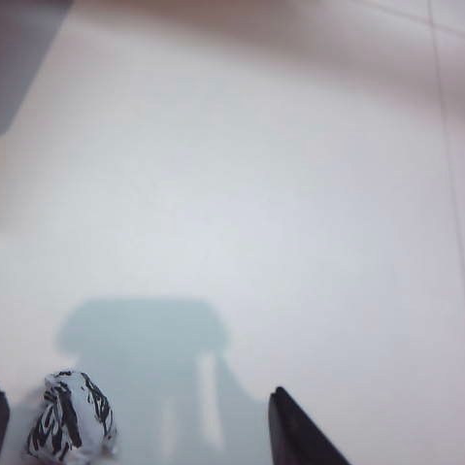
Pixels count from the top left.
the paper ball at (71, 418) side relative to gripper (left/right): Left.
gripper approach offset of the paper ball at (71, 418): 59 mm.
